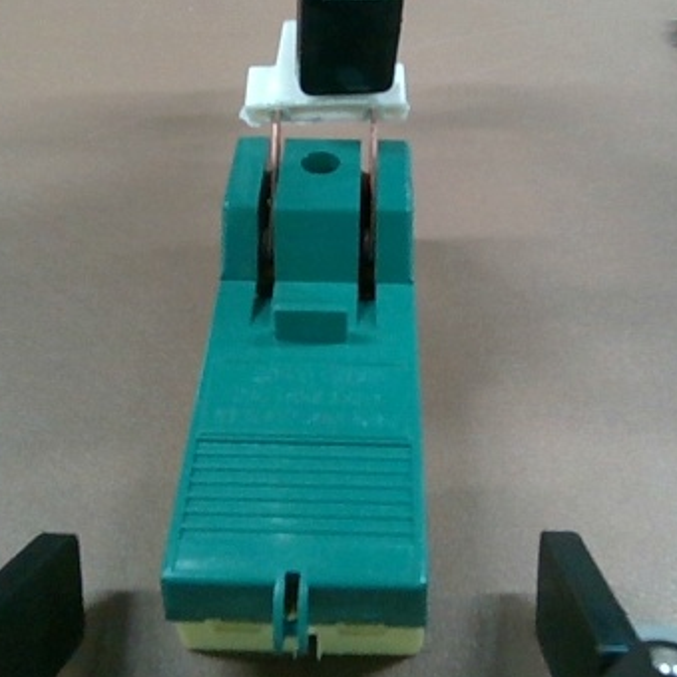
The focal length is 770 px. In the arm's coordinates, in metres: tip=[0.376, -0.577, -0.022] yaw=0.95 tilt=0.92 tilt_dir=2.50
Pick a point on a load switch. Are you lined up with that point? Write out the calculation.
Load switch: at (303, 417)
Spot straight below the gripper: (310, 575)
Error right in the image: about 0.000 m
Error up in the image: about 0.010 m
Image right, in the arm's axes = (cos(yaw), sin(yaw)) = (cos(0.95), sin(0.95)) = (0.582, 0.813)
Image up, in the arm's axes = (-sin(yaw), cos(yaw)) = (-0.813, 0.582)
Move = error right * image right + error up * image up = 0.000 * (0.582, 0.813) + 0.010 * (-0.813, 0.582) = (-0.008, 0.006) m
New position = tip + move = (0.376, -0.577) + (-0.008, 0.006) = (0.368, -0.571) m
Length of the move = sqrt((-0.008)^2 + 0.006^2) = 0.010 m
Lined up (within 0.02 m)? 0.010 < 0.02, so yes
